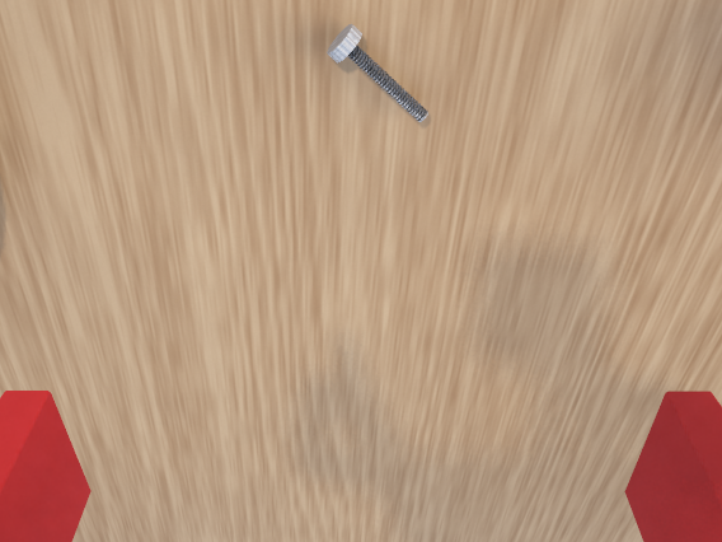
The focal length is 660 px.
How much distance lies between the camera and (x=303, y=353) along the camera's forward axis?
0.992 ft

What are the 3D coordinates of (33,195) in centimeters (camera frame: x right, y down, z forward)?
(-12.6, -2.9, 25.0)

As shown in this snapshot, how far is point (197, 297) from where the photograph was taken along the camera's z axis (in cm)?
28.2

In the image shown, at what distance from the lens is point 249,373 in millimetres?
312

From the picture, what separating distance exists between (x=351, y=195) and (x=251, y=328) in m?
0.08

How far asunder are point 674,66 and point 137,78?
17.8 cm

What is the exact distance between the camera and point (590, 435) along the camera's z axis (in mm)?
336

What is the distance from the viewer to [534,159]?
9.31 inches

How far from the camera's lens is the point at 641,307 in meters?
0.28

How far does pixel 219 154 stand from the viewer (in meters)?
0.24

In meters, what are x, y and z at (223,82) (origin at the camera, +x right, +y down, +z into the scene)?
(-0.047, -0.064, 0.220)

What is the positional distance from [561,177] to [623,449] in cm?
17.4

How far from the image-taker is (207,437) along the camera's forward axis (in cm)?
34.4

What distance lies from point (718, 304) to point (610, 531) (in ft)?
0.59
